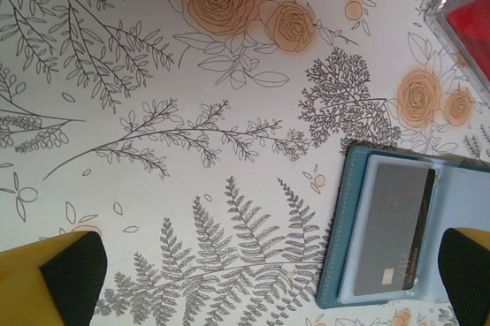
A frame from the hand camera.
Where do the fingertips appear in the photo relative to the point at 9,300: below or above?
above
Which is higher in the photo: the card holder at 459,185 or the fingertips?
the card holder at 459,185
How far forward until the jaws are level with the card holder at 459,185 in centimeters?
12.7 centimetres
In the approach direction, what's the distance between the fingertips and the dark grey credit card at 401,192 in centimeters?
11.0 centimetres
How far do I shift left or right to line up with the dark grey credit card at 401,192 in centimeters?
8.6 centimetres to the right
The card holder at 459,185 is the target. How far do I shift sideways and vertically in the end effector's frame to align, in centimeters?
13.4 centimetres to the right and 7.4 centimetres down
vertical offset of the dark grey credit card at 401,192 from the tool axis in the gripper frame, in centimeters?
6.7 centimetres down
